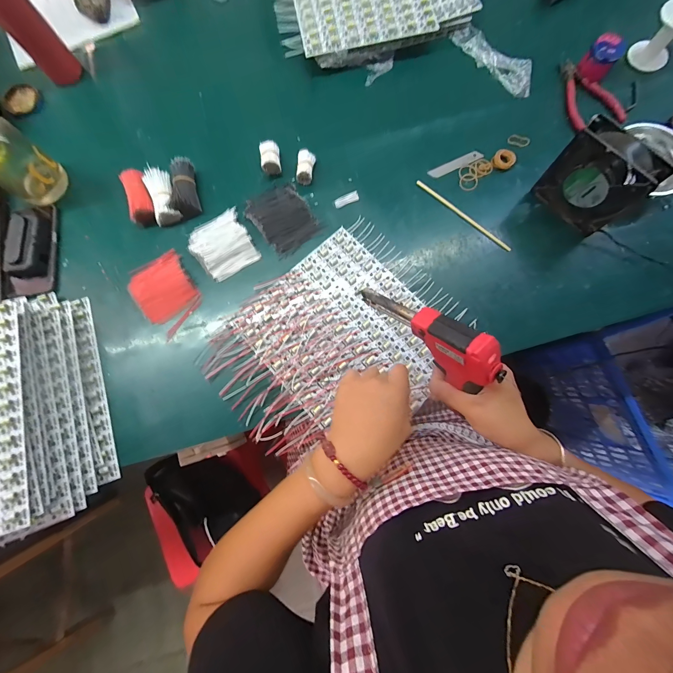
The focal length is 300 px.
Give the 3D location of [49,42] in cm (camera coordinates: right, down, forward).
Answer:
(-49.9, -51.3, 52.1)

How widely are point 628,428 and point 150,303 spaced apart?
1.065 m

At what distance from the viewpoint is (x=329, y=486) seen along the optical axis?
282mm

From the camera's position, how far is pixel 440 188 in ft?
1.675

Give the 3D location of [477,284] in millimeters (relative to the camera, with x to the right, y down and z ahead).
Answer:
(223, -82, 474)

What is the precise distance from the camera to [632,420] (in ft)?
2.240

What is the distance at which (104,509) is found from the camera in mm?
998

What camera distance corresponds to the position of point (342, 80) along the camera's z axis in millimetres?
572

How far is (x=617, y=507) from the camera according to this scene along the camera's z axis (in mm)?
225

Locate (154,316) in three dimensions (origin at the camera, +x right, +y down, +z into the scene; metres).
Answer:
(-0.292, -0.032, 0.479)

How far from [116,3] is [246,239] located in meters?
0.593

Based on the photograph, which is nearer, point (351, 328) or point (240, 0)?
point (351, 328)

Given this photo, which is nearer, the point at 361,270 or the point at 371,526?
the point at 371,526

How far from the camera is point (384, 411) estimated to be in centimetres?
28.3

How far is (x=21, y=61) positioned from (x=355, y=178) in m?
0.695

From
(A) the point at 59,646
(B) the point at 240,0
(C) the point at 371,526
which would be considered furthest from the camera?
(A) the point at 59,646

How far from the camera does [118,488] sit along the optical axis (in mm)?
1041

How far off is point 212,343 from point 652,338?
135.0cm

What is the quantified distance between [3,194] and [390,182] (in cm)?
67.6

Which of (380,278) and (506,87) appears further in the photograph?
(506,87)

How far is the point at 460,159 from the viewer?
1.712 feet

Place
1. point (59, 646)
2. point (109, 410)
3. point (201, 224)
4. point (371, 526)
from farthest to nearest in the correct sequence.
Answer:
1. point (59, 646)
2. point (201, 224)
3. point (109, 410)
4. point (371, 526)

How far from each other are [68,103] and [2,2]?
0.427ft
